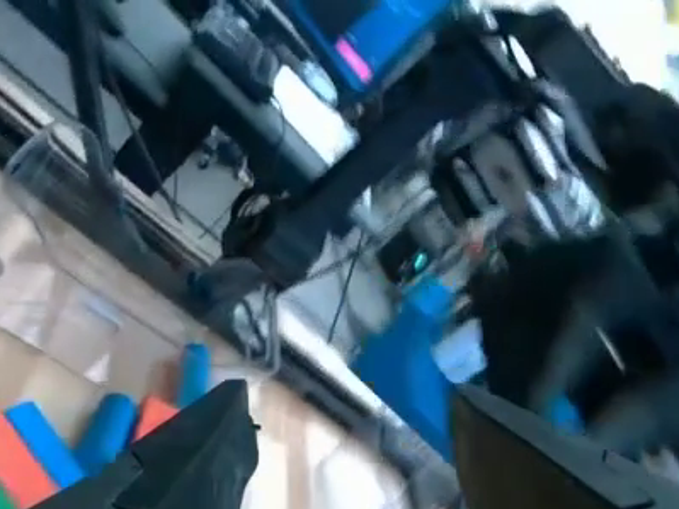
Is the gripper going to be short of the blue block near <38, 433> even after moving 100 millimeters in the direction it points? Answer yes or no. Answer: Yes.
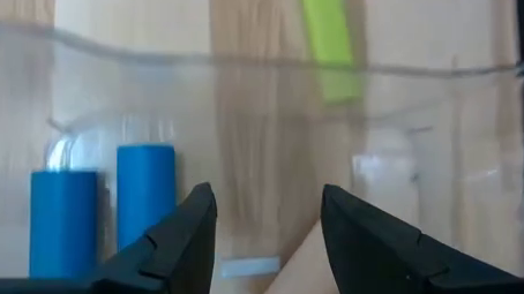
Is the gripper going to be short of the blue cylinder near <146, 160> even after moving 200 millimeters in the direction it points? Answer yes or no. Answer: No.
